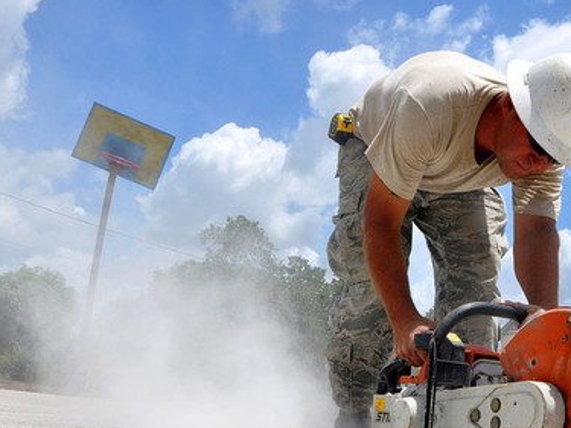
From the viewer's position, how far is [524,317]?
2423mm

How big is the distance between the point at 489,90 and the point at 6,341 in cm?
2169

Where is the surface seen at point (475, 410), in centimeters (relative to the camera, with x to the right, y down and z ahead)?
(53, 55, 212)

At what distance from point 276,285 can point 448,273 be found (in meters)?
15.4

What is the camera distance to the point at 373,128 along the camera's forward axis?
10.8ft

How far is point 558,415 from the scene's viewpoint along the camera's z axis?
6.42ft

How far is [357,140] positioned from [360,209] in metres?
0.35

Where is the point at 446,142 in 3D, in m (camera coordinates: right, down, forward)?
(0.61, -0.27, 2.88)

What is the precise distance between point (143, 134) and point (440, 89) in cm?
1816

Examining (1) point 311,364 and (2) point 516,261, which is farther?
(1) point 311,364

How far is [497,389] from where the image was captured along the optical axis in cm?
205

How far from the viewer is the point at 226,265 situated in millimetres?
19966

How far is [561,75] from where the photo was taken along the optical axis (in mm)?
2524

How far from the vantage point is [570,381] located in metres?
1.99

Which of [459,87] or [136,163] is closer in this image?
[459,87]

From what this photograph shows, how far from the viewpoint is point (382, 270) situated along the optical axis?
2.83 metres

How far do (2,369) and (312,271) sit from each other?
27.6ft

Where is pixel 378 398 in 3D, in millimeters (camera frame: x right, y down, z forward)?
(324, 642, 2678)

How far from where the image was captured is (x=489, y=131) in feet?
9.45

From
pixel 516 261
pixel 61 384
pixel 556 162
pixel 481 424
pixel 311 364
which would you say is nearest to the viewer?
pixel 481 424

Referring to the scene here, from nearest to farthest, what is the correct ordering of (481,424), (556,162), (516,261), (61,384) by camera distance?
1. (481,424)
2. (556,162)
3. (516,261)
4. (61,384)

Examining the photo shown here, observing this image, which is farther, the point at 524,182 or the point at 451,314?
the point at 524,182

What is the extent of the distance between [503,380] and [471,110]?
1071 millimetres
